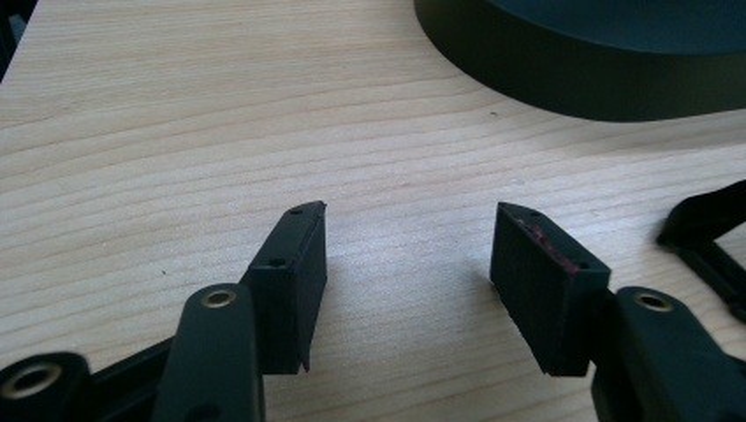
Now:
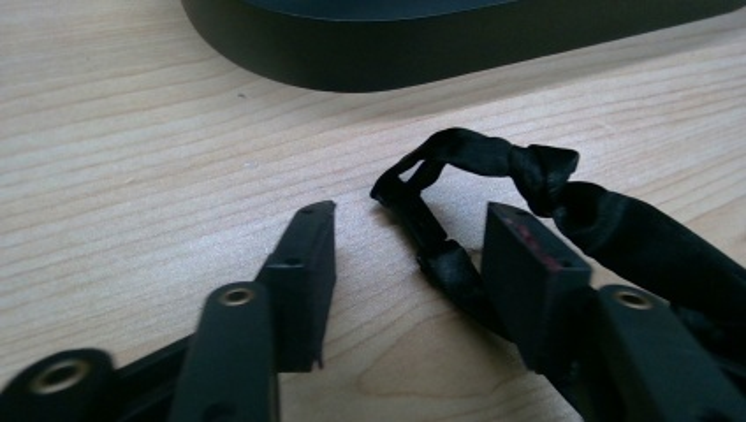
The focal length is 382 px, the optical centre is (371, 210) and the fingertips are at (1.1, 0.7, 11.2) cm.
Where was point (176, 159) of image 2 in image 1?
[444, 167]
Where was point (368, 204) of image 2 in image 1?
[645, 233]
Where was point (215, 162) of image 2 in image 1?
[482, 175]
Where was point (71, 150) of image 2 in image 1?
[345, 149]
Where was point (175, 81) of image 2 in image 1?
[427, 94]
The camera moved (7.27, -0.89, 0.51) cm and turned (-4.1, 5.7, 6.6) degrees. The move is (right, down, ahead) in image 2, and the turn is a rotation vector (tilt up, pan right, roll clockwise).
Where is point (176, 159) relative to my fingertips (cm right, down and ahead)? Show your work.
Match in image 1: (444, 167)
Lens distortion: small
Without the rotation = (444, 167) rotated by (4.1, -5.7, -6.6) degrees = (399, 134)
Parallax in x = 399 - 176 = 223 px
Pixels from centre = 399 - 371 = 28 px
Depth = (focal length × move right - pixels from centre × move ahead) / parallax = (382 × 7.27 - 28 × 0.51) / 223 = (2777.14 - 14.28) / 223 = 2762.86 / 223 = 12.4 cm
Right of the camera = (x - centre x) × depth / focal length = (176 - 371) × 12.4 / 382 = -6.3 cm
Down from the camera = (y - centre y) × depth / focal length = (159 - 210) × 12.4 / 382 = -1.7 cm
Offset = (right, down, depth) - fingertips = (-6.3, -1.7, 12.4) - (1.1, 0.7, 11.2) = (-7.4, -2.4, 1.2) cm
Would the fingertips close on that exact spot? no
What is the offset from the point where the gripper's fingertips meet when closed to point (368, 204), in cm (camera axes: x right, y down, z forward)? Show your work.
Match in image 1: (645, 233)
Lens distortion: small
Without the rotation = (645, 233) rotated by (4.1, -5.7, -6.6) degrees = (591, 177)
Parallax in x = 591 - 368 = 223 px
Pixels from centre = 591 - 371 = 220 px
Depth = (focal length × move right - pixels from centre × move ahead) / parallax = (382 × 7.27 - 220 × 0.51) / 223 = (2777.14 - 112.2) / 223 = 2664.94 / 223 = 12.0 cm
Right of the camera = (x - centre x) × depth / focal length = (368 - 371) × 12.0 / 382 = -0.1 cm
Down from the camera = (y - centre y) × depth / focal length = (204 - 210) × 12.0 / 382 = -0.2 cm
Offset = (right, down, depth) - fingertips = (-0.1, -0.2, 12.0) - (1.1, 0.7, 11.2) = (-1.2, -0.9, 0.8) cm
Would the fingertips close on that exact spot? maybe
